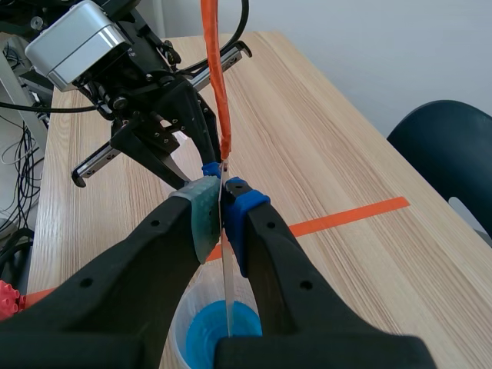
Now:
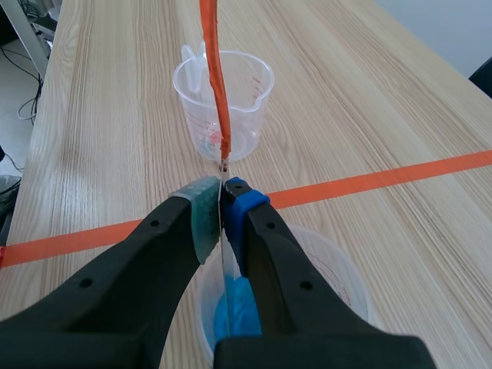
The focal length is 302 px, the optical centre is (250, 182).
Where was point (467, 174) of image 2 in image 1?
[376, 218]
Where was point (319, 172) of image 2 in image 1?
hidden
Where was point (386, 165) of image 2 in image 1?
[316, 214]
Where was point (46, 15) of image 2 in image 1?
[31, 70]
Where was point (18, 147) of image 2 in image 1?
[2, 190]
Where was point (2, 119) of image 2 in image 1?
out of view
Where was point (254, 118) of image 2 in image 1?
hidden
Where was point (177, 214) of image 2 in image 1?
on the gripper
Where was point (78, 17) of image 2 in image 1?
[70, 91]
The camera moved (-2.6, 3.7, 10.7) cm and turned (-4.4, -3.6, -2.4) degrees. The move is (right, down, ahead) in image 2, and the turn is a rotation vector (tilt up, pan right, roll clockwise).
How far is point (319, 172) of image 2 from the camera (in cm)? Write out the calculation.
In image 1: hidden, so can't triangulate
Depth: about 32.4 cm
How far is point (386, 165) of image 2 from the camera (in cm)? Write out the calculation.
In image 1: (316, 214)
Lens distortion: small
With the camera's turn undone = (316, 214) rotated by (4.4, 3.6, 2.4) degrees = (335, 194)
Shift in x = 335 - 386 = -51 px
Pixels from centre = 335 - 250 = 85 px
Depth = (focal length * move right - pixels from centre * move ahead) / shift = (302 * (-2.6) - 85 * 10.7) / (-51) = (-785.2 - 909.5) / (-51) = -1694.7 / (-51) = 33.2 cm
